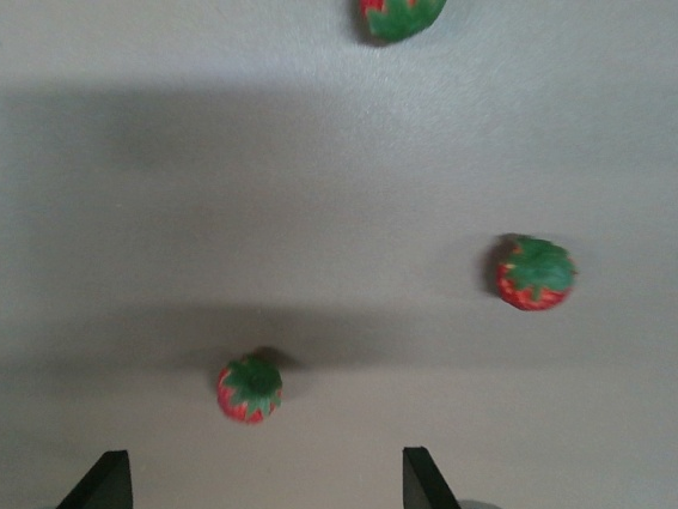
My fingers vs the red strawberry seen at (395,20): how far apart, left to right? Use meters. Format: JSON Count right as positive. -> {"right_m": 0.046}
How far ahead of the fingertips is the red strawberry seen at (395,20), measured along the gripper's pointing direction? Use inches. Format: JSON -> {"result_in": 0.7}
